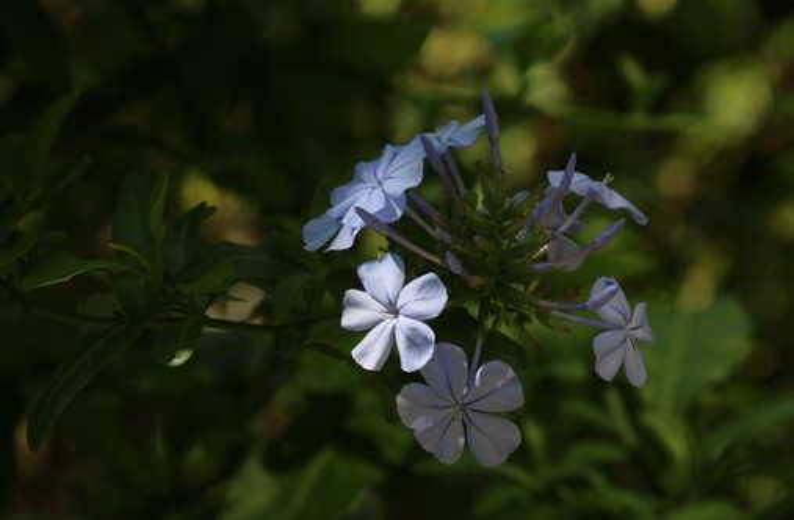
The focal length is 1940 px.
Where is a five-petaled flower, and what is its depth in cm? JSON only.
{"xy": [462, 408], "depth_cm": 41.3}
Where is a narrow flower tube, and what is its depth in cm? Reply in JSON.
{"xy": [397, 237], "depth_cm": 41.9}
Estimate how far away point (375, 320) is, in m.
0.409
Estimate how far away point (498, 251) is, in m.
0.424
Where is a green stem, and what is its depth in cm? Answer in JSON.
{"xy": [169, 321], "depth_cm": 44.9}
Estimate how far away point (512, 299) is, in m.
0.426
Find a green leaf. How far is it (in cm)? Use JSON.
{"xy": [75, 378], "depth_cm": 43.3}
